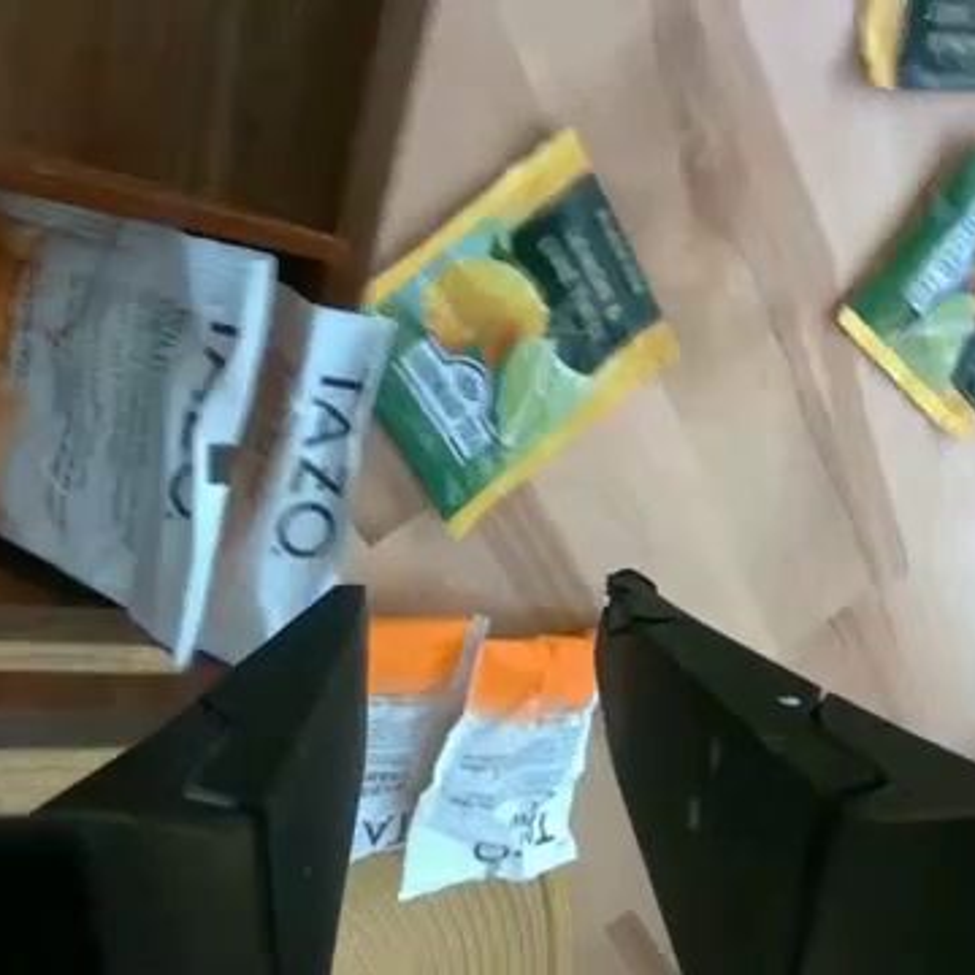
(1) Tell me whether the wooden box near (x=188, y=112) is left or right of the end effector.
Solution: left
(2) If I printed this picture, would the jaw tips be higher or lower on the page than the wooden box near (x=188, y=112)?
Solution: lower
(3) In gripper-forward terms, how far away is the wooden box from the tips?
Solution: 8.0 cm
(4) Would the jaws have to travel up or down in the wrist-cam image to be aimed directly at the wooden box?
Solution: up
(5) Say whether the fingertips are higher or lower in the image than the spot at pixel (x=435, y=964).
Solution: higher
